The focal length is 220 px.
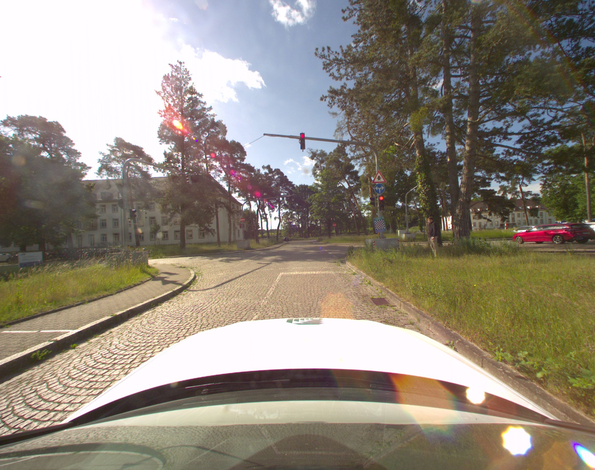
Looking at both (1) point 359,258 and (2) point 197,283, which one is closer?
(2) point 197,283

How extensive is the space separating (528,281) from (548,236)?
675 inches

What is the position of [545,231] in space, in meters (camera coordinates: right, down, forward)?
(17.85, -0.16, 16.33)

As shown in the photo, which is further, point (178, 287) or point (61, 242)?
point (61, 242)

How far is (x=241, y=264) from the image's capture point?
44.1 ft

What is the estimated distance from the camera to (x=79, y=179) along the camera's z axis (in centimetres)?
2716

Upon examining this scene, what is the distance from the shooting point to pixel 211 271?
38.4 feet

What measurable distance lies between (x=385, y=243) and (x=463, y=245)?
349 cm

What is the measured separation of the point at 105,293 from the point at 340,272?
7714 mm

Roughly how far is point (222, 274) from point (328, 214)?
31602 mm

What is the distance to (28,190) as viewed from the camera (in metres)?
21.5

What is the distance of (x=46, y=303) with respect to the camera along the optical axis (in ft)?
17.2

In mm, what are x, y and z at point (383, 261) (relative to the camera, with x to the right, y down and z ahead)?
(2952, 1006, 8038)

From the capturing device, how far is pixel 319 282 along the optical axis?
7.14 meters

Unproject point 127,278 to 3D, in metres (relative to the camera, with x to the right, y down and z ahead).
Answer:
(-6.50, 1.64, 8.31)

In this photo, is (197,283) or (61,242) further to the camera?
(61,242)

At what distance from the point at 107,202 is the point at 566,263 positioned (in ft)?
235

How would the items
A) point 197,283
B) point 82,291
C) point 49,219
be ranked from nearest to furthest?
1. point 82,291
2. point 197,283
3. point 49,219

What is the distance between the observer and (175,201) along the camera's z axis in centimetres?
2796

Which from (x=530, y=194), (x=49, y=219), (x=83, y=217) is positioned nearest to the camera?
(x=49, y=219)

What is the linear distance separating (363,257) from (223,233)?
4807 centimetres

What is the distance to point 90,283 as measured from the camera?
6.67 meters

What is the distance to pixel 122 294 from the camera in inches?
257
